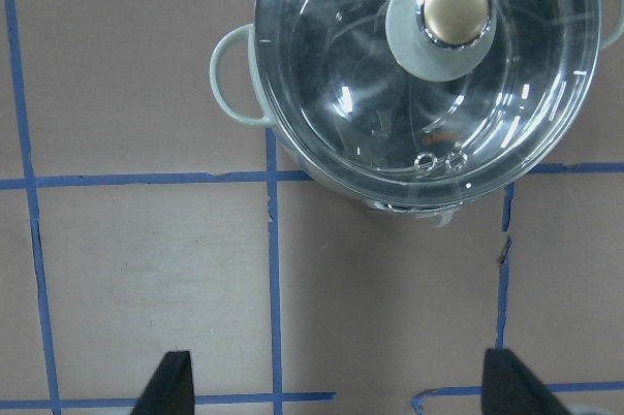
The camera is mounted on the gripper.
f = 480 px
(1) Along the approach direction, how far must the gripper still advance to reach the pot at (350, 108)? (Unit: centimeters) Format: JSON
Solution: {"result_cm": 28}
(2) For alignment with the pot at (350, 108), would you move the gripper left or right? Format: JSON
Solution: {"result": "right"}
